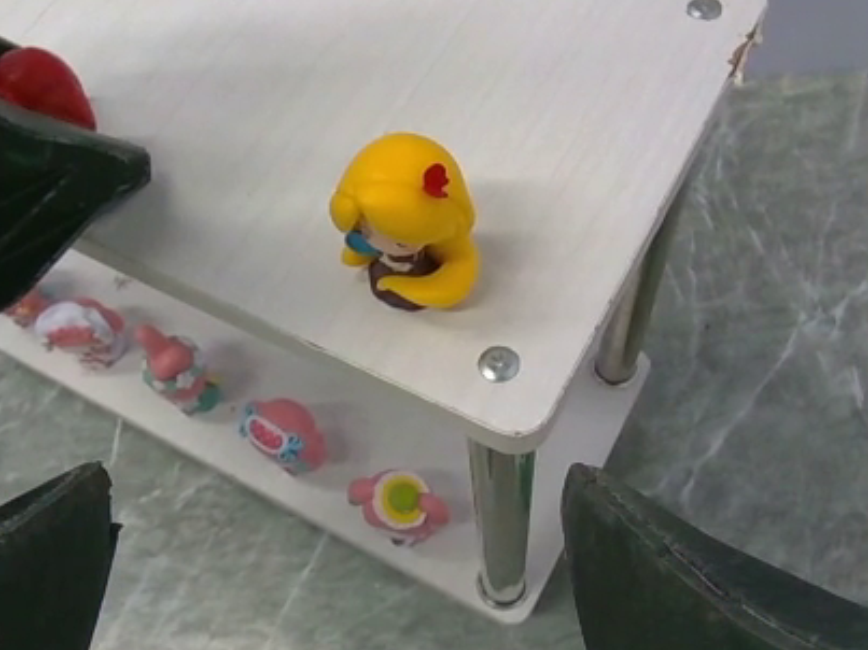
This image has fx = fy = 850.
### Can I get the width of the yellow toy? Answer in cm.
3.8 cm

